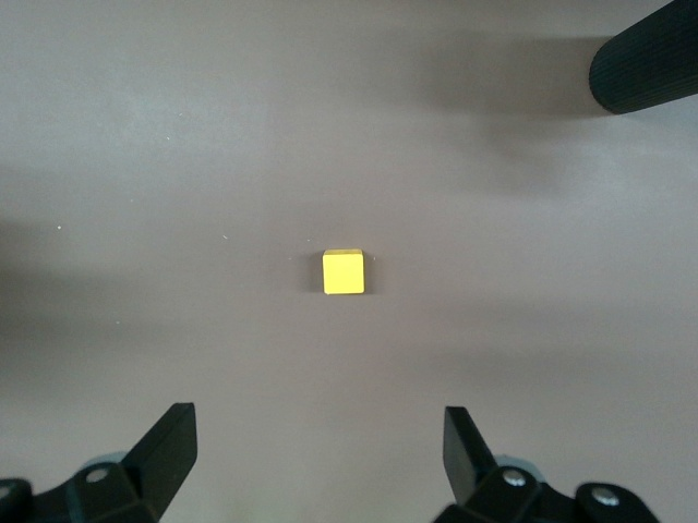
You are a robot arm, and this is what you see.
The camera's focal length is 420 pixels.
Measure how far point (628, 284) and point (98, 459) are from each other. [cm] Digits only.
80.2
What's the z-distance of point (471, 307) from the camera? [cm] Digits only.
58.3
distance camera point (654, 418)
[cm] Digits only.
61.5
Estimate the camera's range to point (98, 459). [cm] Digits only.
61.7
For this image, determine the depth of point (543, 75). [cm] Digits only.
53.2
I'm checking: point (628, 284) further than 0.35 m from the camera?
Yes.
